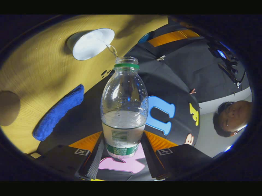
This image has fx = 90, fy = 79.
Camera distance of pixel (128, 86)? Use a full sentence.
In camera coordinates, pixel (128, 86) has a depth of 0.103 meters.
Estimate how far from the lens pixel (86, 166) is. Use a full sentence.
The camera sees pixel (86, 166) at a depth of 0.048 meters.
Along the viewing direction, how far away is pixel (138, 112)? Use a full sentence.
Looking through the camera, pixel (138, 112) is about 0.105 meters away.
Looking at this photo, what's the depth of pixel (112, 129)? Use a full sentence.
The estimated depth of pixel (112, 129) from the camera is 0.104 meters.
